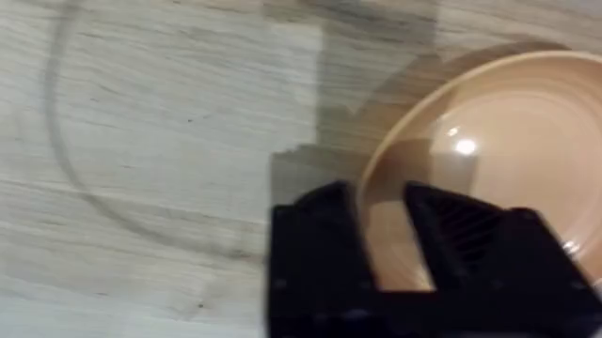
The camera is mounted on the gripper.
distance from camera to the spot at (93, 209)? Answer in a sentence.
The picture puts the spot at (93, 209) at a depth of 214 millimetres.
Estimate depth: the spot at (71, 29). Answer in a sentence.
The spot at (71, 29) is at a depth of 178 millimetres.
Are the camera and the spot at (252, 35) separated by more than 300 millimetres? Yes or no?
No
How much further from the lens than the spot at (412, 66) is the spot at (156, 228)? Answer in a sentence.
With the spot at (412, 66) set to zero depth, the spot at (156, 228) sits at 31 millimetres.
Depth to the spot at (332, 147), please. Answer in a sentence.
From where the picture was taken, the spot at (332, 147) is about 204 millimetres away.
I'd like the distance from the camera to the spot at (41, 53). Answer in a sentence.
Looking through the camera, the spot at (41, 53) is about 182 millimetres away.
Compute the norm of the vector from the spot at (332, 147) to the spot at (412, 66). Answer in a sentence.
From the spot at (332, 147) to the spot at (412, 66) it is 63 millimetres.
